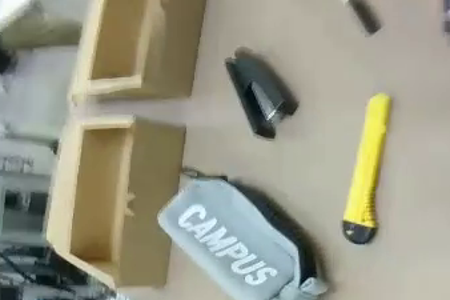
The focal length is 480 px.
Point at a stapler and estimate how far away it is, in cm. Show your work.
Location: (266, 100)
Edges: (242, 104), (277, 76)
Apparent size = √((277 − 242)² + (104 − 76)²) = 45 px
Physical size ≈ 5.4 cm
Distance from the camera = focal length × physical size / apparent size = 480 × 5.4 / 45 = 57.6 cm
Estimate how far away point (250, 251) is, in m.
0.52
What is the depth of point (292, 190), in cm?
53.2
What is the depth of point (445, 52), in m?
0.40
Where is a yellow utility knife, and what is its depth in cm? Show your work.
Location: (358, 218)
Edges: (357, 243), (374, 96)
Apparent size = √((374 − 357)² + (243 − 96)²) = 148 px
Physical size ≈ 14.5 cm
Distance from the camera = focal length × physical size / apparent size = 480 × 14.5 / 148 = 47.0 cm
